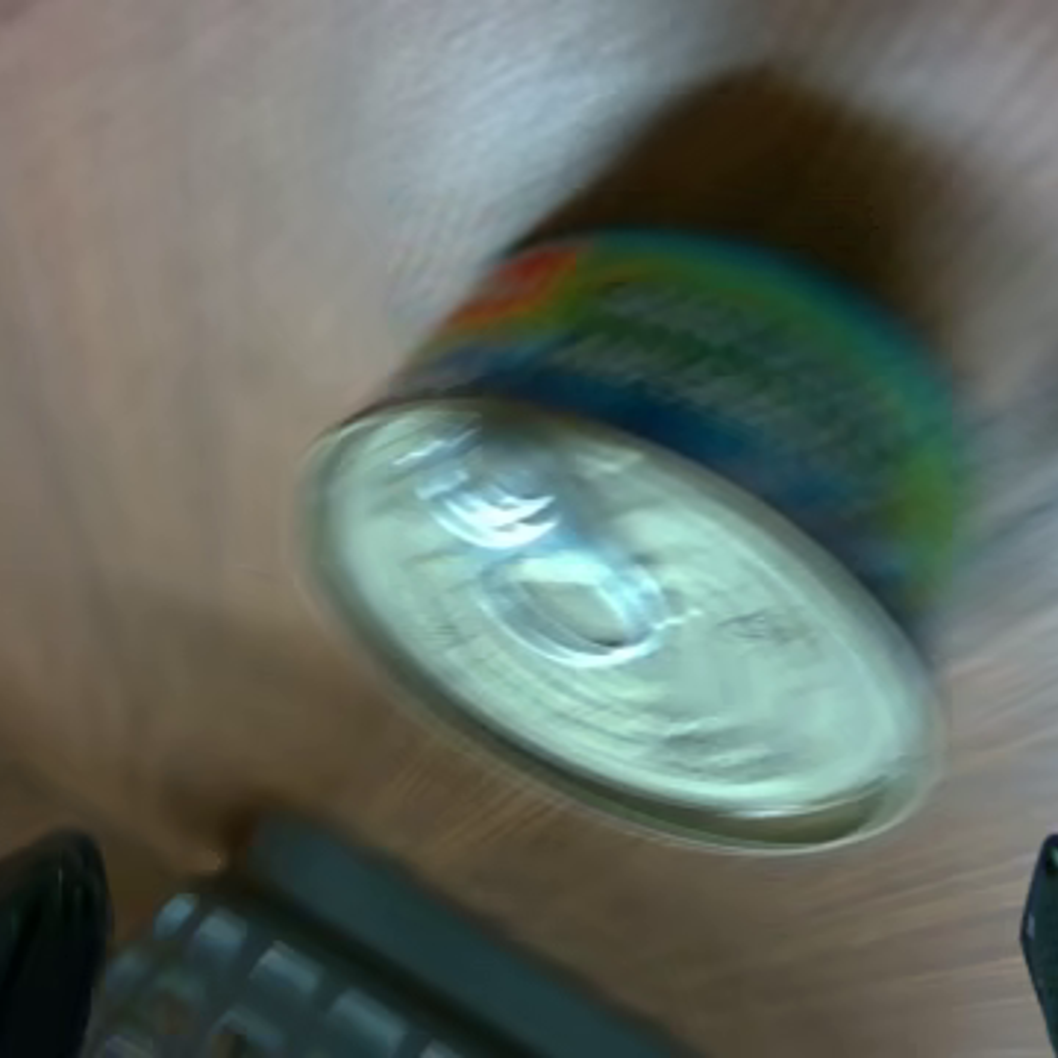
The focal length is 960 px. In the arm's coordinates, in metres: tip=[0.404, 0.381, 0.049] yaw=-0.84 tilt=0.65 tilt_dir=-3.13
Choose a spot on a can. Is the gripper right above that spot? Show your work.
Can: pixel (636, 636)
Spot straight below the gripper: (658, 693)
Gap right in the picture ≈ -0.003 m
Gap up in the picture ≈ 0.010 m
Picture right, in the arm's axes = (cos(yaw), sin(yaw)) = (cos(-0.84), sin(-0.84)) = (0.667, -0.745)
Picture up, in the arm's axes = (-sin(yaw), cos(yaw)) = (0.745, 0.667)
Move = gap right × picture right + gap up × picture up = -0.003 × (0.667, -0.745) + 0.010 × (0.745, 0.667) = (0.005, 0.009) m
Target = tip + move = (0.404, 0.381) + (0.005, 0.009) = (0.409, 0.390) m
Distance to move = √(0.005² + 0.009²) = 0.010 m
Lined up (within 0.02 m)? 0.010 < 0.02, so yes
